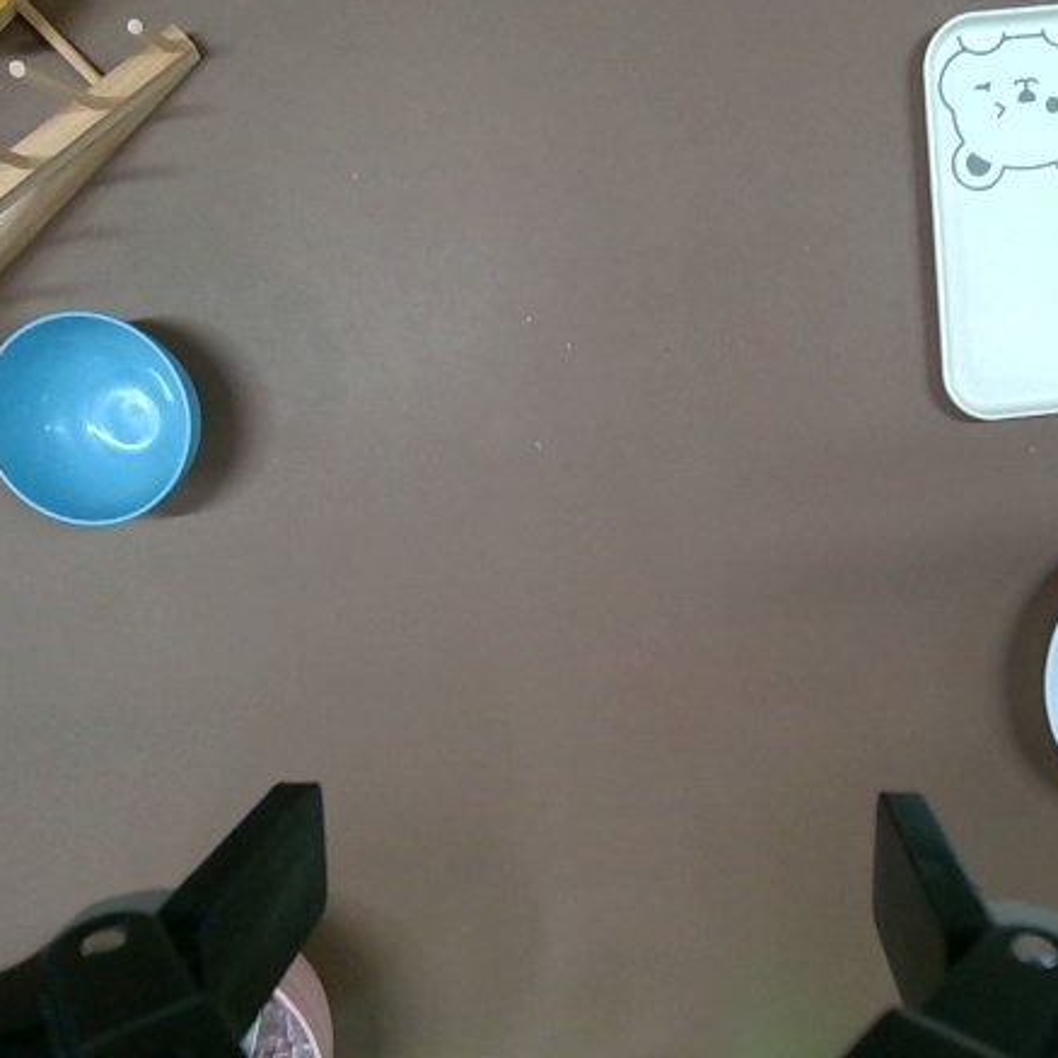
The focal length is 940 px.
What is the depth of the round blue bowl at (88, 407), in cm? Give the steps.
Physical size ≈ 13.7 cm
Opposite edges: (8, 339), (165, 496)
Size in the image = √((165 − 8)² + (496 − 339)²) = 222 px
Distance = focal length × physical size ÷ size in the image = 940 × 13.7 ÷ 222 = 58.0 cm
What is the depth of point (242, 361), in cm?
64.0
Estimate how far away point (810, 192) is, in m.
0.63
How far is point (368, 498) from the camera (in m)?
0.65
